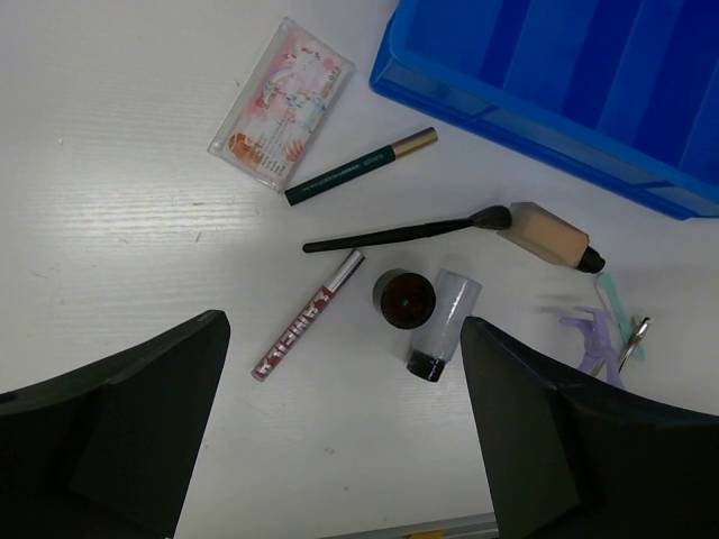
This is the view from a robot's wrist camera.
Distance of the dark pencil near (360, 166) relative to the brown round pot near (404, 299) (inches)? They're about 4.3 in apart.
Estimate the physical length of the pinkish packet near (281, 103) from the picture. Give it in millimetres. Roughly 115 mm.
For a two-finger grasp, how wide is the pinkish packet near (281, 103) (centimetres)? Something like 6.3 cm.
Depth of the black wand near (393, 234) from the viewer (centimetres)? Somewhere near 36.2 cm.
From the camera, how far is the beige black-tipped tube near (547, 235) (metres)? The beige black-tipped tube near (547, 235) sits about 0.368 m away.
